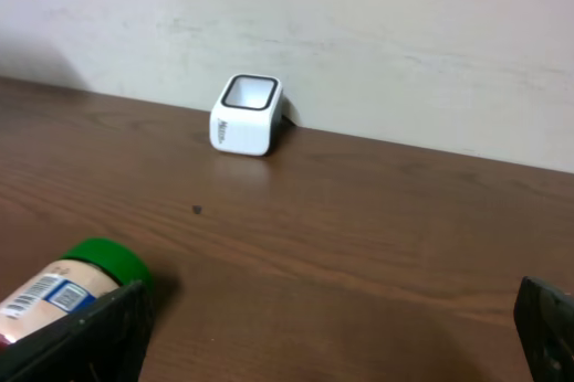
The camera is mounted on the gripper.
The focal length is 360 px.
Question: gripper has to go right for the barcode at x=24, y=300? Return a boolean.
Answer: False

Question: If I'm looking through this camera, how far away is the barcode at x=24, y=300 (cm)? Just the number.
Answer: 20.2

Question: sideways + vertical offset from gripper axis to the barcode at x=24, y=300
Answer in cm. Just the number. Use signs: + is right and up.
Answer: -17.4, -7.5

